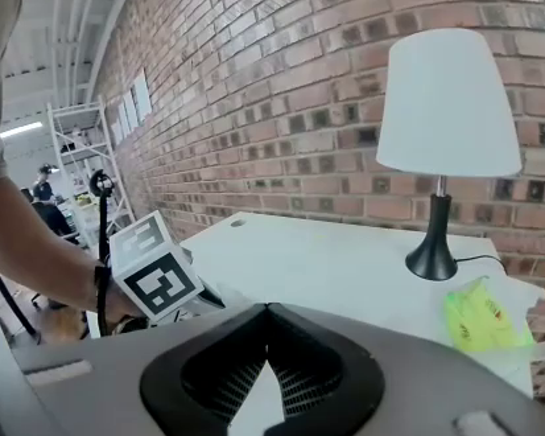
Q: Order the spot at pixel (350, 184) and the spot at pixel (235, 279) by distance to the camera: which is closest?
A: The spot at pixel (235, 279)
Q: Tell me: the spot at pixel (135, 152) or the spot at pixel (234, 196), which is nearer the camera?
A: The spot at pixel (234, 196)
Q: How much further from the camera does the spot at pixel (95, 235) appear to be than the spot at pixel (347, 134)? Measure in inches.
A: 55.9 inches
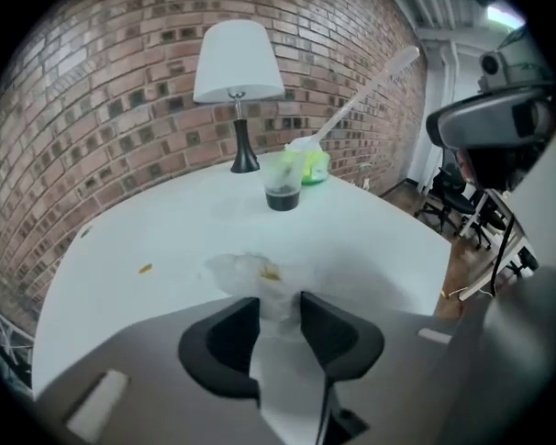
Q: Order the black stem located at (244, 151) and the spot at pixel (313, 191) by distance to the camera: which is closest?
A: The spot at pixel (313, 191)
Q: Tell me: the spot at pixel (321, 247) or the spot at pixel (378, 320), which is nearer the camera?
A: The spot at pixel (378, 320)
Q: How much further from the camera does the spot at pixel (288, 115) appear to be than the spot at pixel (283, 183)? Measure in inches.
A: 11.9 inches
